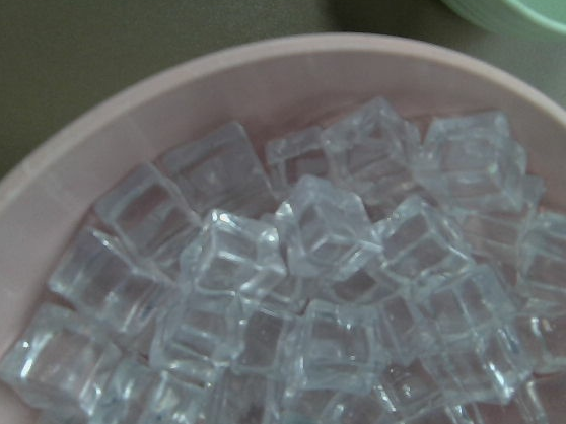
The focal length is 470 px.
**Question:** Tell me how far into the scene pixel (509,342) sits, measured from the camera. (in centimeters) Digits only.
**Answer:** 14.9

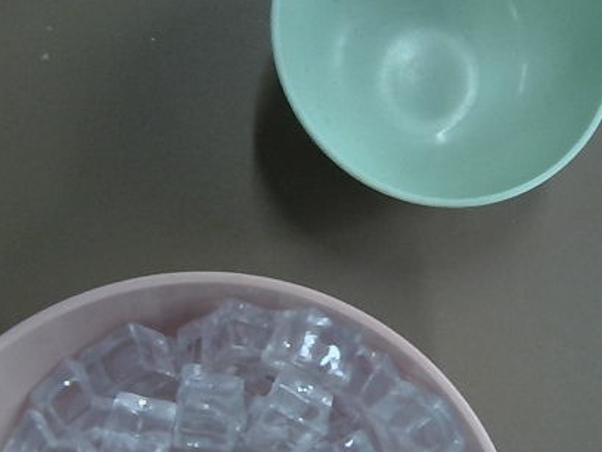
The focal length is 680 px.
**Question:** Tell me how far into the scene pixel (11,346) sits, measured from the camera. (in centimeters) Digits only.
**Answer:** 20.8

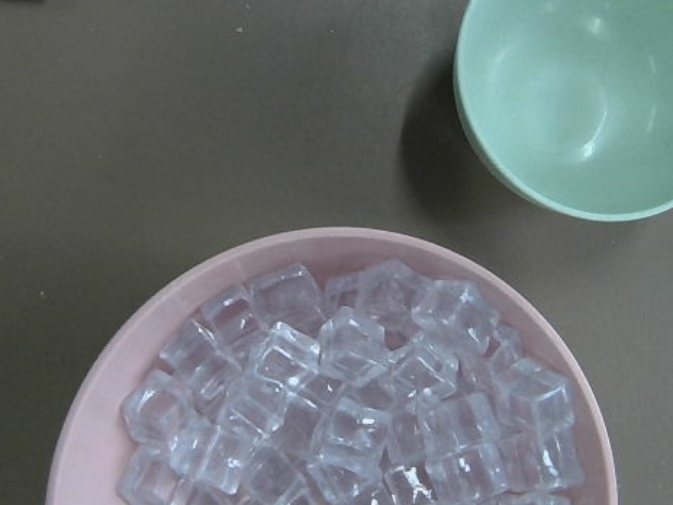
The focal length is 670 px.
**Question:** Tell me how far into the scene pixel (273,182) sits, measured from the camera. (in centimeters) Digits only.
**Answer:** 33.5

